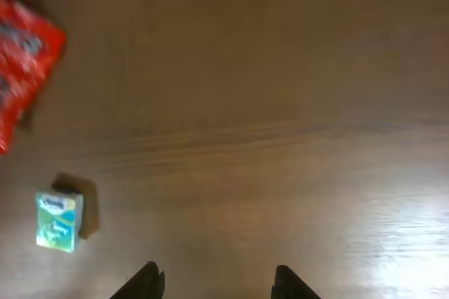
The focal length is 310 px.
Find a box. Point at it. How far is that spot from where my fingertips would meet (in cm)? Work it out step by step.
Where the fingertips would meet: pixel (214, 280), depth ≈ 9.5 cm
Box: pixel (59, 205), depth ≈ 38.3 cm
Forward = object depth − fingertip depth = 38.3 − 9.5 = 28.8 cm
Right of the fingertips ≈ -19.5 cm
Down from the fingertips ≈ 1.3 cm
Distance = √(forward² + right² + down²) = √(28.8² + (-19.5)² + 1.3²) = 34.8 cm
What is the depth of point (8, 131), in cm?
36.8
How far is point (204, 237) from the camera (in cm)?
38.8
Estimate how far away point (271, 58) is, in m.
0.32
